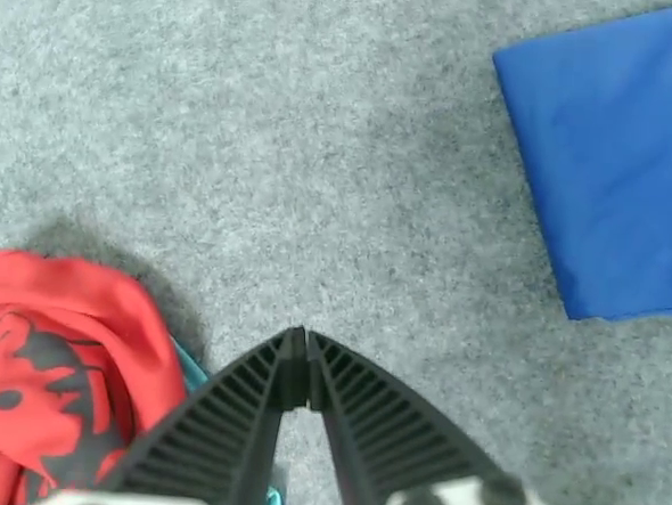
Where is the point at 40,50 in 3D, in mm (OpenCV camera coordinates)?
(-177, -121, 310)

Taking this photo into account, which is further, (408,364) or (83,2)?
(83,2)

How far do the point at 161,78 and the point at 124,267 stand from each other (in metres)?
0.111

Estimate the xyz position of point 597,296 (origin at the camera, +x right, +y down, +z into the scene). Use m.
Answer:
(0.126, 0.021, 0.247)

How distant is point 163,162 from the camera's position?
0.295 meters

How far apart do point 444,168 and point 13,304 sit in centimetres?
22.8

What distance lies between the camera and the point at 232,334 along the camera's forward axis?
28.4cm

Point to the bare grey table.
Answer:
(260, 127)

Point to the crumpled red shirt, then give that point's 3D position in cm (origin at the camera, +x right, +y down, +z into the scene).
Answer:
(56, 355), at (-13.0, 4.8, 24.0)

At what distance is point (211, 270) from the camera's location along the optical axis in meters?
0.289

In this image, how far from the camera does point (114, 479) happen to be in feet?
0.260

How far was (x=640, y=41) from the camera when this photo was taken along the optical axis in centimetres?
26.2

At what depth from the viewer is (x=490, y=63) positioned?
0.278 metres

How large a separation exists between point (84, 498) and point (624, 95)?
0.287 meters

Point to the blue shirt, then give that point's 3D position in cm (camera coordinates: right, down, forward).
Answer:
[613,160], at (14.0, -4.7, 26.0)

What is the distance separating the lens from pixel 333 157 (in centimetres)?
28.5

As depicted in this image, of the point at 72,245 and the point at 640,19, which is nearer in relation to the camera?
the point at 640,19

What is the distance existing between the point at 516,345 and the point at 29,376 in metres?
0.233

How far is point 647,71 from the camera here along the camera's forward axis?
0.852ft
